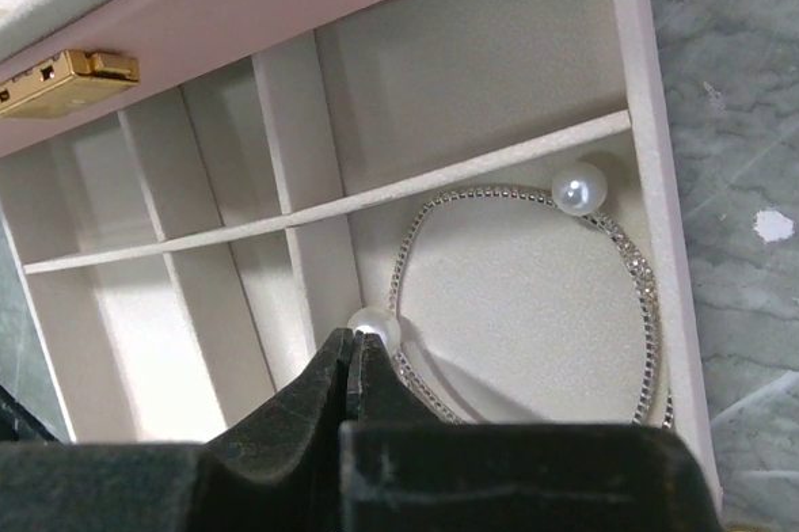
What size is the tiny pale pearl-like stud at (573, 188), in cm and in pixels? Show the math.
Real span ≈ 1.1 cm
Edges: (552, 188), (607, 188)
Span in the image = 607 − 552 = 55 px
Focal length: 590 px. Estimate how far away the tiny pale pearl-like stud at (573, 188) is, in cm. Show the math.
Distance from the camera = focal length × real span / span in the image = 590 × 1.1 / 55 = 11.8 cm
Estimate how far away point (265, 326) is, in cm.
19.4
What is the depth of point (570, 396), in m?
0.15
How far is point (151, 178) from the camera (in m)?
0.17
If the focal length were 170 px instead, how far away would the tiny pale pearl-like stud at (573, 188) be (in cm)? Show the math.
Distance from the camera = focal length × real span / span in the image = 170 × 1.1 / 55 = 3.4 cm
